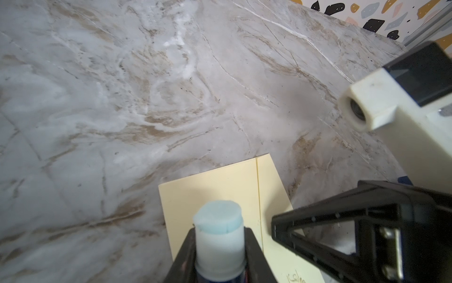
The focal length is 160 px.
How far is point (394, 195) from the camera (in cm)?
8.9
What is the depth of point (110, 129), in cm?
12.7
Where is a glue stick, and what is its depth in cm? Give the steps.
Location: (220, 262)
Edges: (195, 243), (244, 241)
Size in the image = sqrt((244 - 195)**2 + (243 - 241)**2) = 49 px
Real size ~ 2.2 cm
Distance from the camera = focal length * real size / size in the image = 160 * 2.2 / 49 = 7.2 cm
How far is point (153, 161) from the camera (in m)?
0.13
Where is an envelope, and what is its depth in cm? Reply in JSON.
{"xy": [247, 182], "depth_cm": 14.6}
